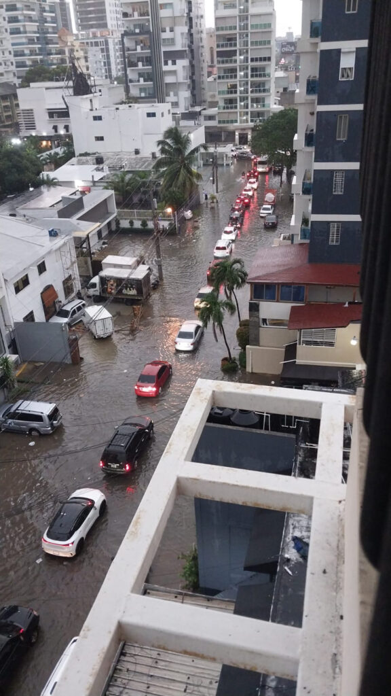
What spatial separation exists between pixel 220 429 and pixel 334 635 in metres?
6.36

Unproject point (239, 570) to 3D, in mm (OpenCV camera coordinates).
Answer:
(1058, 5370, 12516)

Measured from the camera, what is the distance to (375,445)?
2.66 m

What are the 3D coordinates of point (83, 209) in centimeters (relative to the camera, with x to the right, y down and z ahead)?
(-919, -1136, 4262)

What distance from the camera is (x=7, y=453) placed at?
21531 mm

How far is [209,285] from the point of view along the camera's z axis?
117 ft

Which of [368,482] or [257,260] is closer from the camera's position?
[368,482]

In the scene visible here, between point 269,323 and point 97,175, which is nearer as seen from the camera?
point 269,323

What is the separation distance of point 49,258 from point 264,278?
14.2 meters

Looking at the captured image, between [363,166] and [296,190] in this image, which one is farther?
[296,190]

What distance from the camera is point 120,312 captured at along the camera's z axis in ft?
109

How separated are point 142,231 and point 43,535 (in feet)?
116

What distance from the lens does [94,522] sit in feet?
57.0

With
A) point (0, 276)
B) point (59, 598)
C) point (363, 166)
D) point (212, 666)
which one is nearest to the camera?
point (212, 666)

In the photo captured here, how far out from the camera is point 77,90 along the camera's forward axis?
6638 centimetres

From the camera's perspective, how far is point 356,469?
18.6 ft

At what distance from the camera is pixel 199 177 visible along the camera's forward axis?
47.9 meters

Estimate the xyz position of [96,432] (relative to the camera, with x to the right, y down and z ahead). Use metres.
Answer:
(-4.25, 3.61, 22.16)

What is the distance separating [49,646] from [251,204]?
49.0m

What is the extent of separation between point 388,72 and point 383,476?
3.20 m

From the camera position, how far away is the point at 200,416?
33.4ft

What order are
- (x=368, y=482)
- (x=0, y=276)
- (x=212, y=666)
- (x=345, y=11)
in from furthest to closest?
1. (x=0, y=276)
2. (x=345, y=11)
3. (x=212, y=666)
4. (x=368, y=482)

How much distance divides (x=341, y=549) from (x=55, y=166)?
224ft
